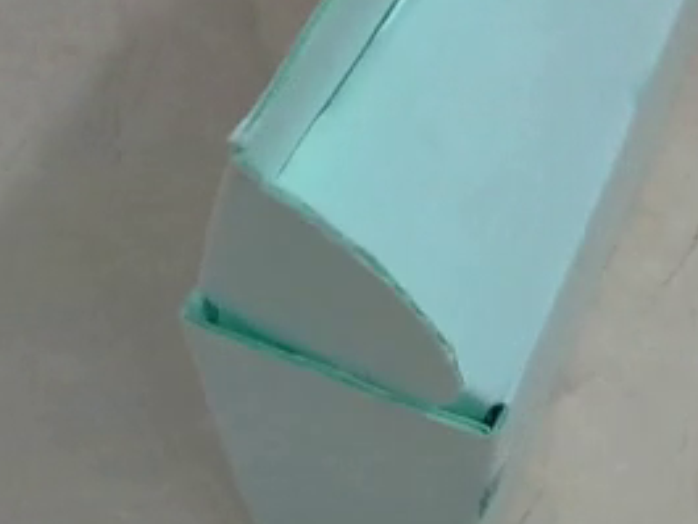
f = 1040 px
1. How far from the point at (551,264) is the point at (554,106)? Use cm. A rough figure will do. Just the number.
2
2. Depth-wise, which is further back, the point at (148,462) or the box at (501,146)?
point at (148,462)
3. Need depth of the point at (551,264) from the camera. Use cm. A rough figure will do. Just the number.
12
